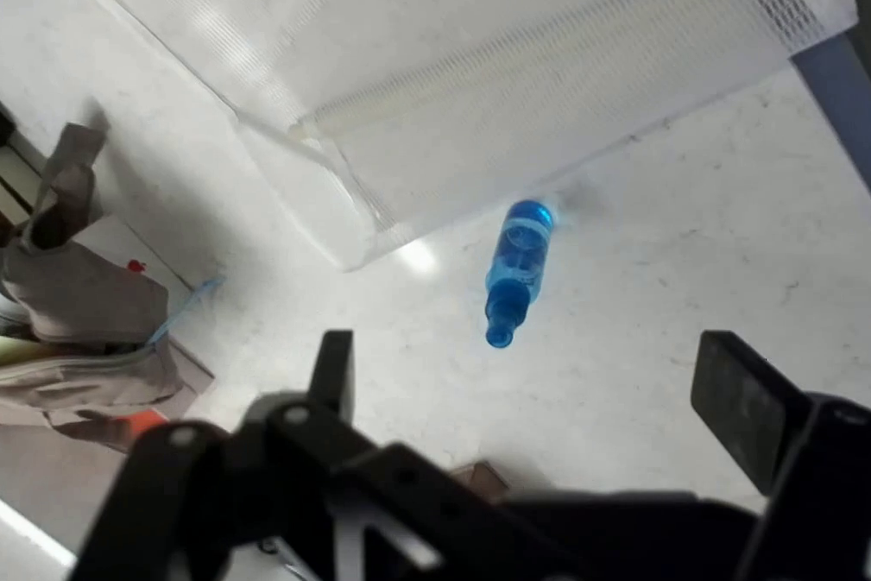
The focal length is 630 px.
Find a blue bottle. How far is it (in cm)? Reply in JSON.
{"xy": [515, 268], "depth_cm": 35.2}
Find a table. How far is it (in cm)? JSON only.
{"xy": [710, 264], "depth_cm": 40.5}
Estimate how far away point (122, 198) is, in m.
0.510
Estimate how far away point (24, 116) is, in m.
0.492
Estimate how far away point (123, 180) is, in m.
0.499
